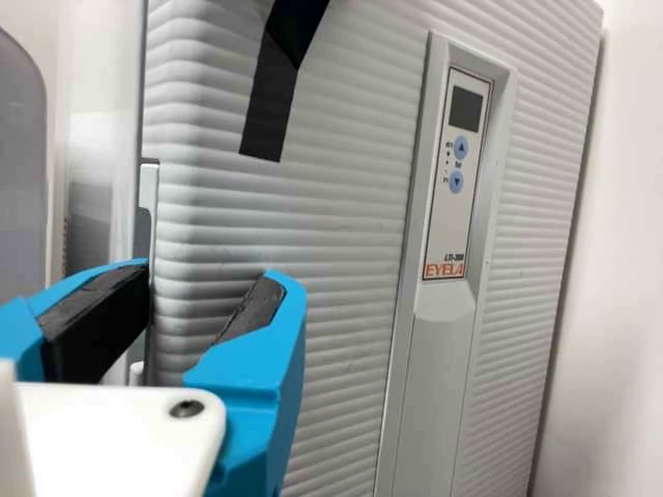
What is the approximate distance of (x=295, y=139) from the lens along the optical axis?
0.435 feet

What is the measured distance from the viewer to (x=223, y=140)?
0.388 ft

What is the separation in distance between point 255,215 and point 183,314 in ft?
0.104

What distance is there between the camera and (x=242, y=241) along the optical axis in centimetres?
12.6

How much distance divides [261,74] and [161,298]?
0.064m

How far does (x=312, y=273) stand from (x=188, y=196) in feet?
0.150

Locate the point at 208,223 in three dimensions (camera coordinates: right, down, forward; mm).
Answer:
(-31, -6, 119)

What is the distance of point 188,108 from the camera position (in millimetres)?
113

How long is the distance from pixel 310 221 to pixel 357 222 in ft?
0.066

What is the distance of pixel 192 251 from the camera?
117mm

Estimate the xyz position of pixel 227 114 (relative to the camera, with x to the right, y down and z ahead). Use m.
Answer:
(-0.026, -0.034, 0.118)

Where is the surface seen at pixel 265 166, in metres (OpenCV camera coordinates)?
(-0.018, -0.022, 0.127)

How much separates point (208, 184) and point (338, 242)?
48 mm

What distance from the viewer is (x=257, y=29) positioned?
121 mm

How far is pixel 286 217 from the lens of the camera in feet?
0.440

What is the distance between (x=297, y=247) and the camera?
13.8 cm

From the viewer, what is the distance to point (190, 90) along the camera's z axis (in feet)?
0.371

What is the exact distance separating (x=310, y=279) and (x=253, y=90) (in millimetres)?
57
